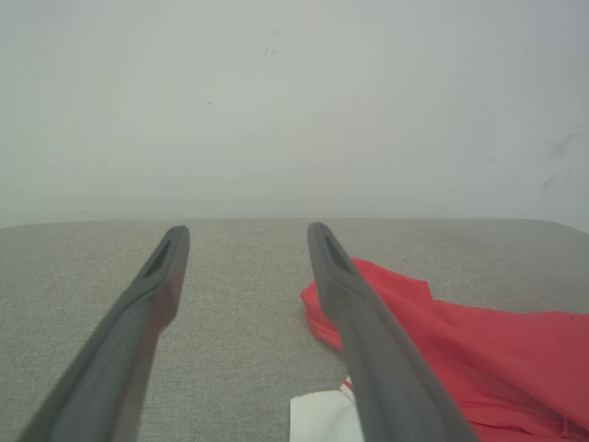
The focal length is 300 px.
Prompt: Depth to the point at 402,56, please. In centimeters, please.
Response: The camera is 57.7 cm from the point at 402,56.

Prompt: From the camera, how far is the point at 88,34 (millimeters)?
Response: Looks like 444 mm.

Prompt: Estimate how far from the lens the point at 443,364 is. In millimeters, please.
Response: The depth is 263 mm.

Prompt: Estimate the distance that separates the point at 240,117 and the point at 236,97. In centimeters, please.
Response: About 3.7 cm apart.

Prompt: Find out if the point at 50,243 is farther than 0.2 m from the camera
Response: Yes.

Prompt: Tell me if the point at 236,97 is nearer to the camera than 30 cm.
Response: No.

